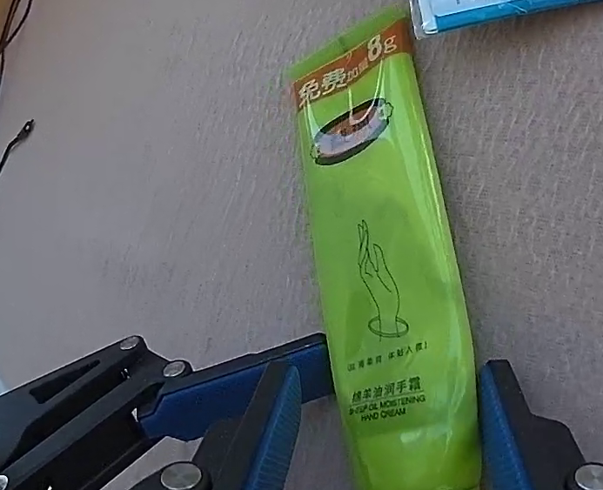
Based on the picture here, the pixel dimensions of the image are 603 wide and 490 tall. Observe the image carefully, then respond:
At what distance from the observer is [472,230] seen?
0.424 feet

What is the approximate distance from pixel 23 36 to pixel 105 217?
362 mm

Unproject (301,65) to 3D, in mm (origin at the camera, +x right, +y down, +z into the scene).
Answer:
(-1, -58, 168)

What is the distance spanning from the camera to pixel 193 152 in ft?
0.718

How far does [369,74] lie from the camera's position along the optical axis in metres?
0.147

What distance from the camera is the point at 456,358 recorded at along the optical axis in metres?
0.116

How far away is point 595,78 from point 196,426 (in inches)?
5.47

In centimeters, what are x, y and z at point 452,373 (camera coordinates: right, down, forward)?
(3.4, 2.9, 11.5)

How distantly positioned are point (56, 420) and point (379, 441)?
0.094 metres

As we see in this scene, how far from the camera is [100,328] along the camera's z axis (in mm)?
262

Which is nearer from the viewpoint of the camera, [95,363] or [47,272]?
[95,363]

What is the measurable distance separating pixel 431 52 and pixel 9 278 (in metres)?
0.382

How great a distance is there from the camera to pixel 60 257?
31.2cm

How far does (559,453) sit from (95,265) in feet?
0.817

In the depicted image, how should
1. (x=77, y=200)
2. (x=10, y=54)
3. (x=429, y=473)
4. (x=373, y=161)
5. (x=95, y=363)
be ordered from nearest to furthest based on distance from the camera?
(x=429, y=473), (x=373, y=161), (x=95, y=363), (x=77, y=200), (x=10, y=54)

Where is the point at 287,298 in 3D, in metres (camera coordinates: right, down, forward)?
(-0.005, 0.017, 0.171)

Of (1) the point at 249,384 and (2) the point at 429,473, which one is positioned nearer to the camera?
(2) the point at 429,473

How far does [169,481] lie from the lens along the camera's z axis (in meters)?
0.080

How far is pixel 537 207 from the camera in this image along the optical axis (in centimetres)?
11.8

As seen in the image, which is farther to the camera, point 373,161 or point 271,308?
point 271,308

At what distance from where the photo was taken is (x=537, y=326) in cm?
11.5

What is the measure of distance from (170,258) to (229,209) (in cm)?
4.2

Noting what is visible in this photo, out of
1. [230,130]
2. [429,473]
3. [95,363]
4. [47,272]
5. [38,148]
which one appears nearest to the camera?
[429,473]
